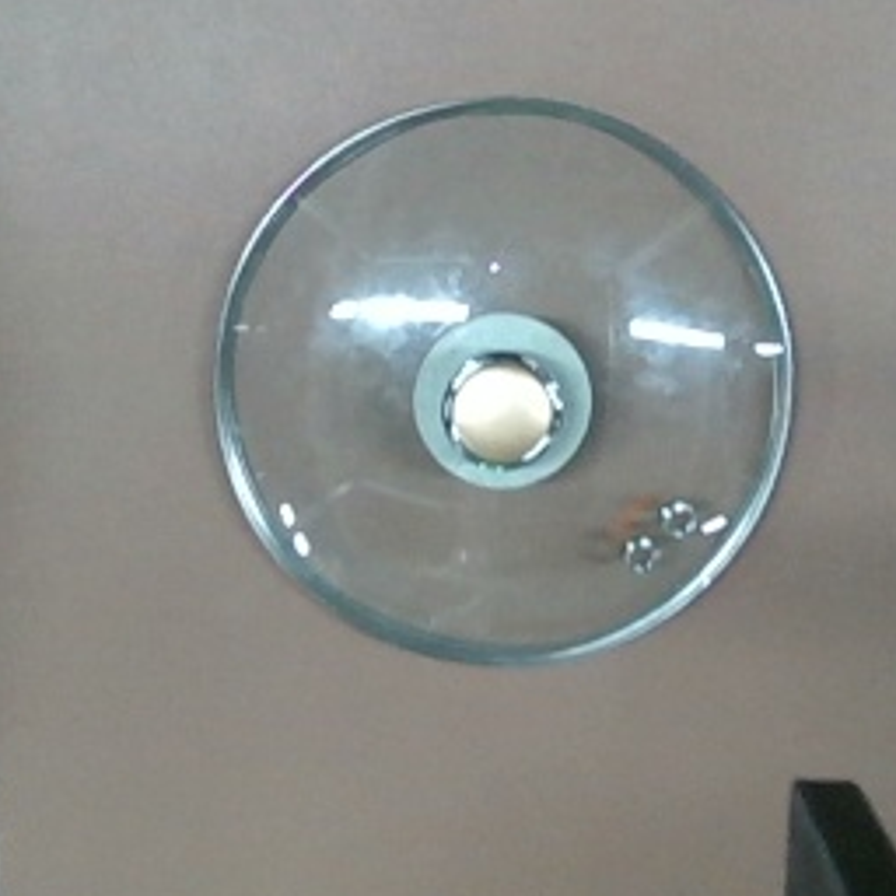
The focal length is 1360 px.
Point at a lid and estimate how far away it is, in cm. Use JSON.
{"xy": [344, 365], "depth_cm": 57.4}
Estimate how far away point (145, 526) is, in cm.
58.5
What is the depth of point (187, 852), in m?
0.602
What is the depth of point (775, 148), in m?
0.558
